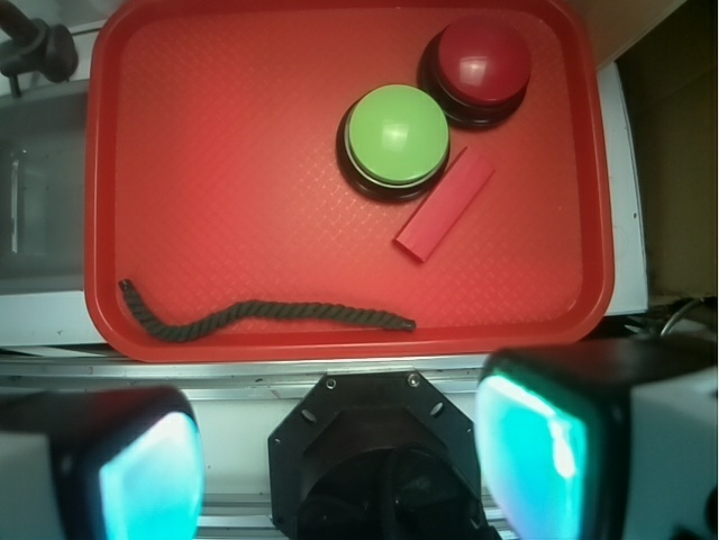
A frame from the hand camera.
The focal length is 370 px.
(1) Is it more than 20 cm from the camera to the spot at pixel column 420, row 117?
Solution: yes
(2) is the red block further away than 20 cm from cam
If something is missing from the image, reply n/a.
Solution: yes
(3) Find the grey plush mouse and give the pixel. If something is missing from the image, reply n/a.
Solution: n/a
